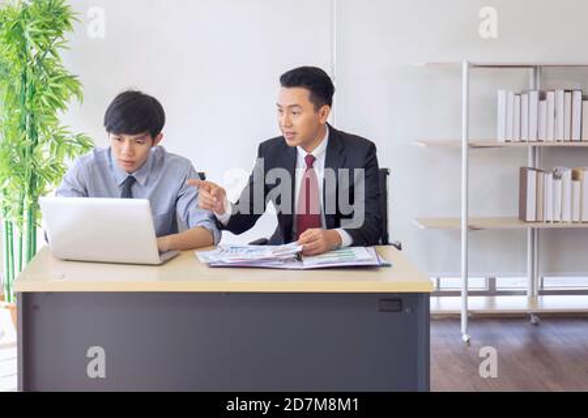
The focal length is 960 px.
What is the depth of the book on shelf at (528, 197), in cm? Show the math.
Opposite edges: (528, 167), (527, 221)
True size ≈ 29.1 cm
Size in the image = √((528 − 527)² + (221 − 167)²) = 54 px
Distance = focal length × true size / size in the image = 960 × 29.1 / 54 = 517.3 cm
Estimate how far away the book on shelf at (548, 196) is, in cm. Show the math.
Opposite edges: (548, 171), (547, 222)
True size ≈ 27.0 cm
Size in the image = √((548 − 547)² + (222 − 171)²) = 51 px
Distance = focal length × true size / size in the image = 960 × 27.0 / 51 = 508.2 cm
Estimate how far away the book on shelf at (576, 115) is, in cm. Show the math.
Opposite edges: (577, 90), (575, 141)
True size ≈ 26.9 cm
Size in the image = √((577 − 575)² + (141 − 90)²) = 51 px
Distance = focal length × true size / size in the image = 960 × 26.9 / 51 = 506.4 cm
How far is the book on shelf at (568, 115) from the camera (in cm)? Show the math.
Opposite edges: (568, 90), (567, 141)
True size ≈ 26.9 cm
Size in the image = √((568 − 567)² + (141 − 90)²) = 51 px
Distance = focal length × true size / size in the image = 960 × 26.9 / 51 = 506.4 cm
